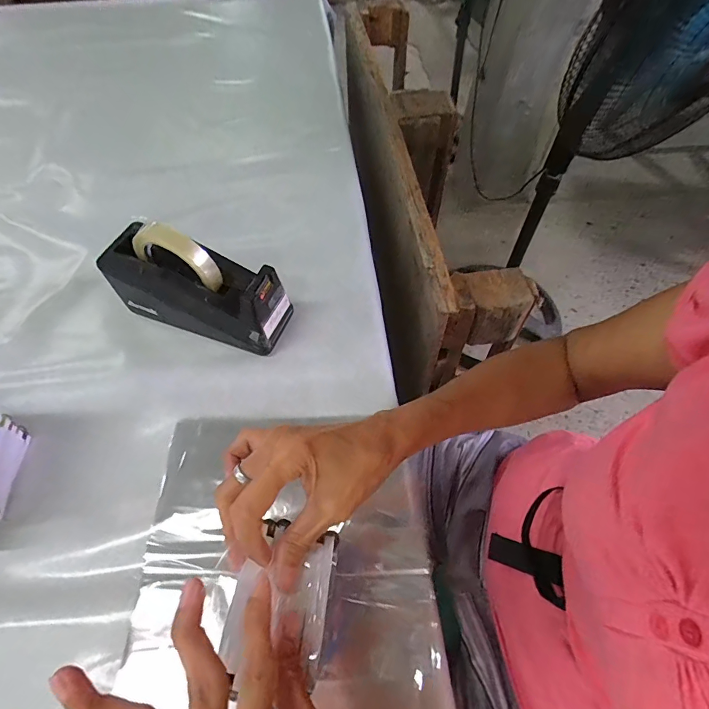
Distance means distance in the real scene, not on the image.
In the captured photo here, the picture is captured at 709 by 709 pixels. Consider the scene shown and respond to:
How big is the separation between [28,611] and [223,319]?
1.025 ft

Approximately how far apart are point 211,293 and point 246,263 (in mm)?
142

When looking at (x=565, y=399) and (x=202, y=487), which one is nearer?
(x=565, y=399)

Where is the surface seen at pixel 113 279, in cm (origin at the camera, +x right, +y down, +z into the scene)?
(-27.9, -8.7, 47.8)

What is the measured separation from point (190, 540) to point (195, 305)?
9.52 inches

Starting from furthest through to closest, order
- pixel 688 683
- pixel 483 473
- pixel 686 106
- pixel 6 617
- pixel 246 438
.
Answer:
pixel 686 106, pixel 483 473, pixel 6 617, pixel 246 438, pixel 688 683

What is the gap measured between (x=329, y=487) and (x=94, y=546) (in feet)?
0.93

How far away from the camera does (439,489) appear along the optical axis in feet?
1.76

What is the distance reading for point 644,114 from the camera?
2.632 ft

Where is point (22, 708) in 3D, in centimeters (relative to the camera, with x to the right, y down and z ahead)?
(-25.0, 26.6, 31.0)

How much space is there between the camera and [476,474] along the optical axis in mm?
536

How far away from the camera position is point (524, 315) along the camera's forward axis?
610 mm

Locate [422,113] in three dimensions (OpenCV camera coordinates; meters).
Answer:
(0.152, -0.538, 0.919)

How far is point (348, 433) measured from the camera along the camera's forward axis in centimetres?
26.5

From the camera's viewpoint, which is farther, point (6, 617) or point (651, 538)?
point (6, 617)

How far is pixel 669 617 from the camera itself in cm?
20.5

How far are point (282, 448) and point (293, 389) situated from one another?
23.3cm

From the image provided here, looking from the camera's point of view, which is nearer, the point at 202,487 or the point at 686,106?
the point at 202,487

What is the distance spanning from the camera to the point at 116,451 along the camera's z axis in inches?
17.34

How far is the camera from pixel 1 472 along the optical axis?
40.5 centimetres

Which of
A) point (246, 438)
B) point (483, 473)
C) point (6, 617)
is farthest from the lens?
point (483, 473)

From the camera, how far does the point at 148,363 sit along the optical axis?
0.49 metres

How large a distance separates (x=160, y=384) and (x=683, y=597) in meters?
0.48
